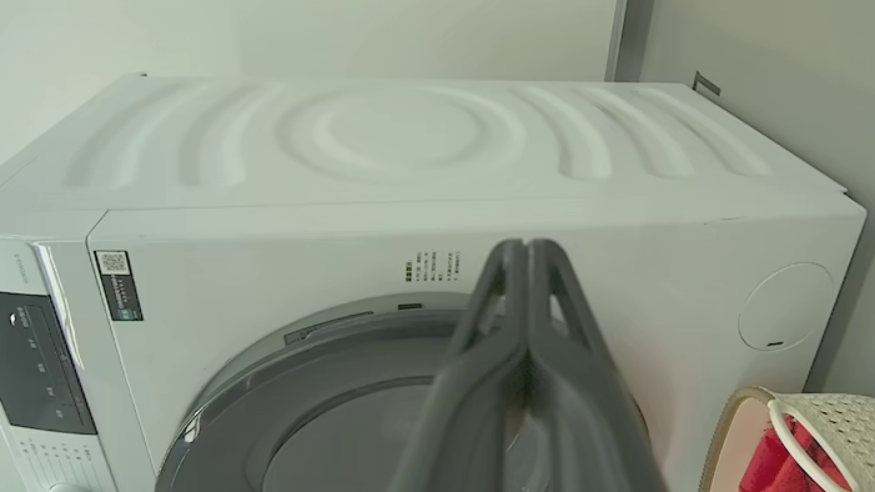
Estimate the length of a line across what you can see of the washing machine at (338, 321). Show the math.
Real size ≈ 79.8 cm
Endpoints: (6, 439), (797, 159)
Apparent size = √((797 − 6)² + (439 − 159)²) = 839 px
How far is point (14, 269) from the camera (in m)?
0.468
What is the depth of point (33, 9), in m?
0.868
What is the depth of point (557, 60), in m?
1.041
